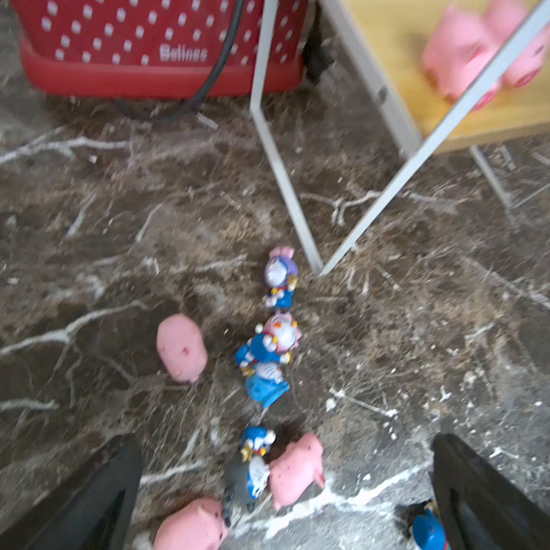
Image-frame direction for moving the small glossy pink plastic pig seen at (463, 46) into line with the gripper: left or right? Format: JSON
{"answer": "left"}

Is the shortest distance from the blue figurine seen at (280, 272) to the gripper's pointing ray greater than 2 in? Format: JSON
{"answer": false}

For reaching the blue figurine, does the small glossy pink plastic pig go up or down in the picture? Format: JSON
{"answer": "down"}

Would you say the small glossy pink plastic pig is farther from the viewer than the blue figurine, or closer to the viewer? Format: JSON
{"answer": "closer"}

